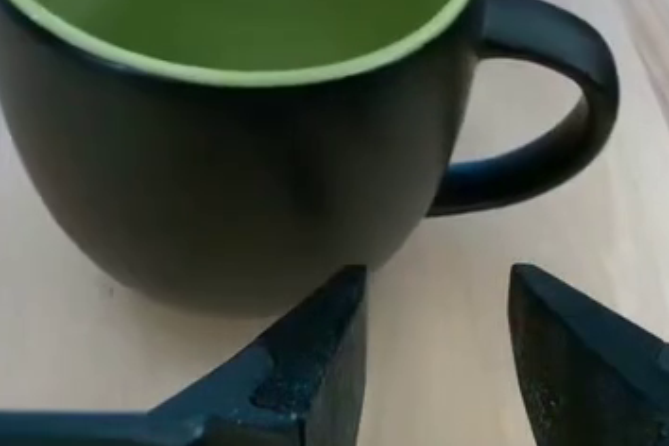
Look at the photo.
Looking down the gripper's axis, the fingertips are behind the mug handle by 2.6 centimeters.
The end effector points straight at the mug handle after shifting 2.0 centimeters to the right and 4.2 centimeters up.
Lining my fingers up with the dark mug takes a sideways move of 3.1 centimeters to the left.
